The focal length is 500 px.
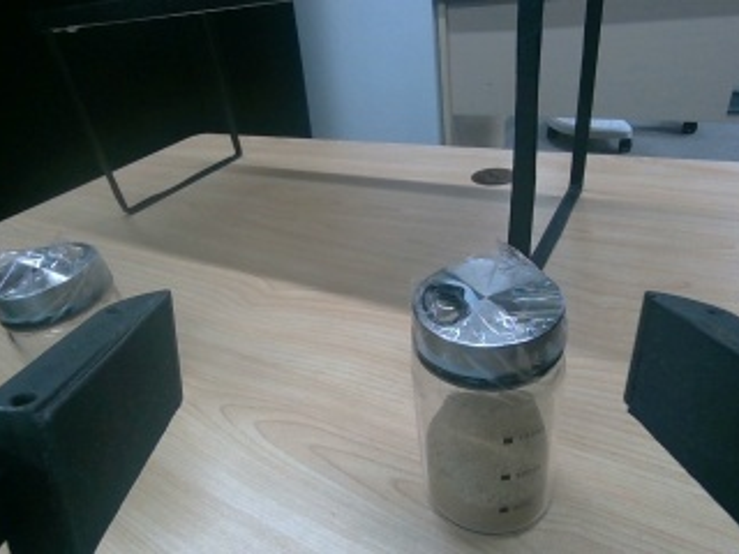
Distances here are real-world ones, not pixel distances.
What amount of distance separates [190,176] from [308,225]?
0.28 meters

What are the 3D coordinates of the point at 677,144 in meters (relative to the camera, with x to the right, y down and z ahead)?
(1.230, -0.530, 2.027)

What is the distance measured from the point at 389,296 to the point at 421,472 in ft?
0.57

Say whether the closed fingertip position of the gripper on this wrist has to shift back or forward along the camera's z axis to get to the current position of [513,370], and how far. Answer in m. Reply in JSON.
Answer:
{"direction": "forward", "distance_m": 0.075}

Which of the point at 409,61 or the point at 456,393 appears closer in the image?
the point at 456,393

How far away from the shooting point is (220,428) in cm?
32.2

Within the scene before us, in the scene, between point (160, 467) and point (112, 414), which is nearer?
point (112, 414)

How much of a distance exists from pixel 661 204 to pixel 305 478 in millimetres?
434

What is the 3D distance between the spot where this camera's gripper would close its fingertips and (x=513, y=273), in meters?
0.11

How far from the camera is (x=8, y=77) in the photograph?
1.18 metres

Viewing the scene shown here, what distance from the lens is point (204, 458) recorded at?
302 mm

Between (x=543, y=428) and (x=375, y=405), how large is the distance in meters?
0.13

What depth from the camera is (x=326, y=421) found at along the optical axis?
12.45 inches

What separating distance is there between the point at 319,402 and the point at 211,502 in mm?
89

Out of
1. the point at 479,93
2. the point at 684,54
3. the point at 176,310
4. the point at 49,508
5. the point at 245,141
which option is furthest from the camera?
the point at 479,93

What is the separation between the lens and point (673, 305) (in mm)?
86

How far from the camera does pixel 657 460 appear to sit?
0.874ft

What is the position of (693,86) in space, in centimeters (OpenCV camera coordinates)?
(89.8, -52.8, 140.6)

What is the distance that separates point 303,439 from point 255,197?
0.41 m

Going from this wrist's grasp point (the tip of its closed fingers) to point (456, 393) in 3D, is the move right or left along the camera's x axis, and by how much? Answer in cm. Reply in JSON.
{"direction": "right", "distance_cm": 2.8}

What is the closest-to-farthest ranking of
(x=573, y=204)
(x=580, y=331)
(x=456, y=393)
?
(x=456, y=393)
(x=580, y=331)
(x=573, y=204)

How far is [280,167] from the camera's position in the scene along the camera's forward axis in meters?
0.74

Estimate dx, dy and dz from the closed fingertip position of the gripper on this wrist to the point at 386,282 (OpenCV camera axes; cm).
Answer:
(0.9, -0.4, 33.3)

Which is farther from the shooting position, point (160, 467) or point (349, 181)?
point (349, 181)

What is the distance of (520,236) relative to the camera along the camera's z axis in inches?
13.37

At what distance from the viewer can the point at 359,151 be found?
759mm

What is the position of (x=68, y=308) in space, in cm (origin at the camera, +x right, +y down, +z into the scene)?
(-16.8, 1.7, 27.4)
